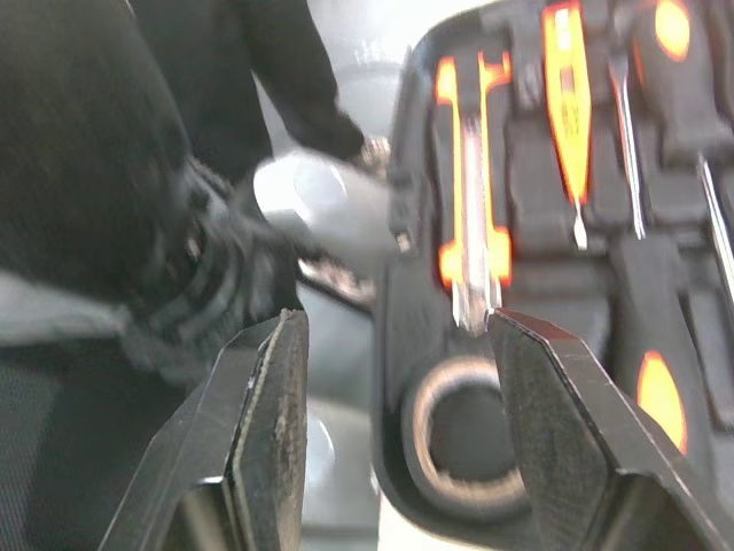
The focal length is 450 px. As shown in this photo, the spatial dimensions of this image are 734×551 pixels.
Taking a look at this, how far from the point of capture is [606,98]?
190 millimetres

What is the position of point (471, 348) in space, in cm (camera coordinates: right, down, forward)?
(4.0, 2.7, 17.0)

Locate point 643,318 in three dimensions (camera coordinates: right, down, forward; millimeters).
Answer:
(92, 14, 147)

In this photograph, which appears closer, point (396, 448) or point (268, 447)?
point (268, 447)

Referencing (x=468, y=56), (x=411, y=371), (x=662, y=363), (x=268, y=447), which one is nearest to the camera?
(x=268, y=447)

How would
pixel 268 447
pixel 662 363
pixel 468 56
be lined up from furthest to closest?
pixel 468 56 > pixel 662 363 > pixel 268 447

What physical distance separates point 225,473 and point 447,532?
111mm

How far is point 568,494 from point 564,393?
15 mm

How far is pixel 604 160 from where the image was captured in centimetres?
17.8

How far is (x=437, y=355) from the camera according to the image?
0.565 feet

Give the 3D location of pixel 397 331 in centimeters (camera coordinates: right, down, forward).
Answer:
(1.2, 2.2, 18.1)

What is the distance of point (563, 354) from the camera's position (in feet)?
0.242

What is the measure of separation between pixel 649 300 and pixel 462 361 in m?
0.067

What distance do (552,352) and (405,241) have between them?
0.409 ft

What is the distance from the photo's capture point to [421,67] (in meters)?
0.234

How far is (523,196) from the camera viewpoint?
18.5 centimetres

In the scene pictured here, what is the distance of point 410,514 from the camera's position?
0.148 meters

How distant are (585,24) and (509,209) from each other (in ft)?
0.338

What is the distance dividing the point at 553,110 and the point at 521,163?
0.091 ft

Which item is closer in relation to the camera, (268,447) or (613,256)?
(268,447)

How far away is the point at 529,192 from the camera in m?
0.185

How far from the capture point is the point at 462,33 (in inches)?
9.24

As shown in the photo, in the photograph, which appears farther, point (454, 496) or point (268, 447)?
point (454, 496)
